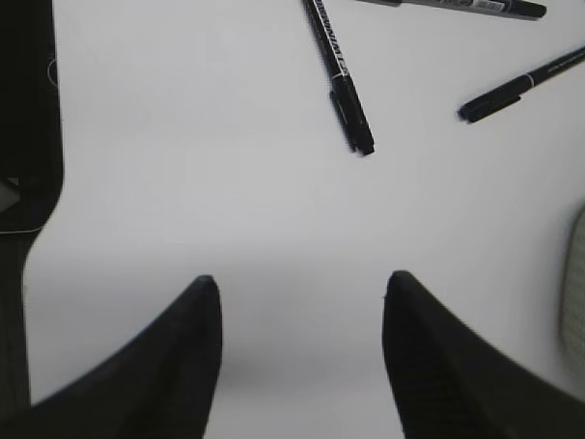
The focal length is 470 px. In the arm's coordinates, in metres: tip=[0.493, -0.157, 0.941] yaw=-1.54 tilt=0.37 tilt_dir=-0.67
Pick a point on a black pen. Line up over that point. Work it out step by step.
Black pen: pixel (505, 96)
Spot straight below the gripper: (234, 217)
Offset right in the picture ≈ 0.167 m
Offset up in the picture ≈ 0.071 m
Picture right, in the arm's axes = (cos(yaw), sin(yaw)) = (cos(-1.54), sin(-1.54)) = (0.031, -1.000)
Picture up, in the arm's axes = (-sin(yaw), cos(yaw)) = (1.000, 0.031)
Move = offset right · picture right + offset up · picture up = 0.167 · (0.031, -1.000) + 0.071 · (1.000, 0.031) = (0.076, -0.165) m
New position = tip + move = (0.493, -0.157) + (0.076, -0.165) = (0.569, -0.322) m
Length of the move = √(0.076² + (-0.165)²) = 0.182 m
Already lined up (within 0.02 m)? 0.182 ≥ 0.02, so no
